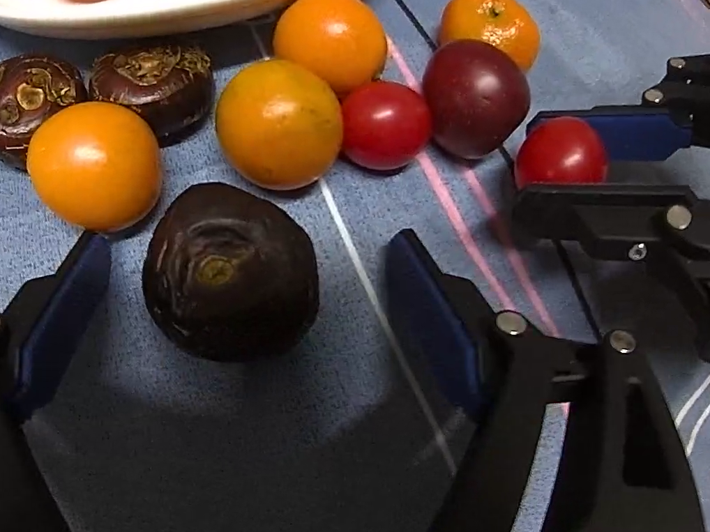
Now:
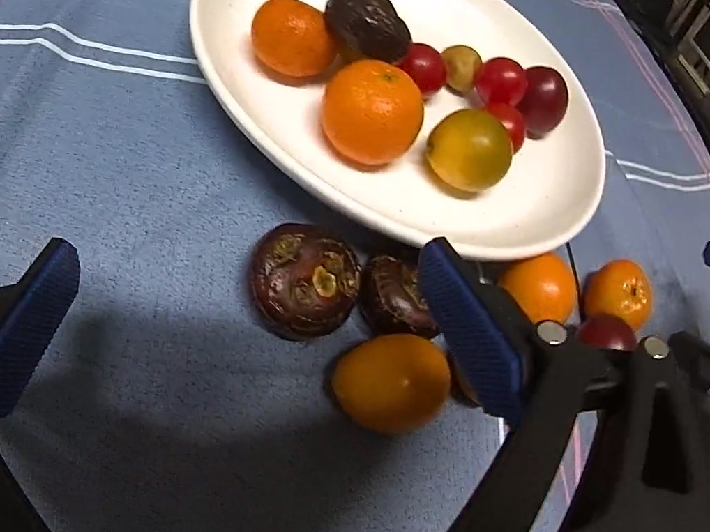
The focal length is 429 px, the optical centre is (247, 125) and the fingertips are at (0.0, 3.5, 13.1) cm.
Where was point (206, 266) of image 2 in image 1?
out of view
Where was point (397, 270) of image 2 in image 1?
[111, 60]
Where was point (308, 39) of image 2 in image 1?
out of view
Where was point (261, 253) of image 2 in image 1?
out of view
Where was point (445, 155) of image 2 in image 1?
out of view
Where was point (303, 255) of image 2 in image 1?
[7, 80]
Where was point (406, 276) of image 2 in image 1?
[122, 61]
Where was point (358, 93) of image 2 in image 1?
out of view
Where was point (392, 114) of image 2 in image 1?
out of view
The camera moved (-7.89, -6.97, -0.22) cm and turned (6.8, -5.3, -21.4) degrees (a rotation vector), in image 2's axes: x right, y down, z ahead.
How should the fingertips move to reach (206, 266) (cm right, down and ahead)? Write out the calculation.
Same point in image 1: out of view, so can't triangulate
Estimated depth ≈ 15.1 cm
Right of the camera ≈ -1.5 cm
Down from the camera ≈ 5.2 cm
From the fingertips = (right, down, depth) - fingertips = (-1.5, 5.2, 15.1) - (0.0, 3.5, 13.1) = (-1.5, 1.7, 2.0) cm
Would the fingertips close on that exact spot? no
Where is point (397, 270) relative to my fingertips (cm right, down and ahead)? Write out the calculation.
Same point in image 1: (111, 60)
Lens distortion: too large to triangulate
Estimated depth ≈ 14.3 cm
Right of the camera ≈ 5.5 cm
Down from the camera ≈ 5.3 cm
From the fingertips = (right, down, depth) - fingertips = (5.5, 5.3, 14.3) - (0.0, 3.5, 13.1) = (5.5, 1.8, 1.2) cm
Would the fingertips close on that exact spot? no
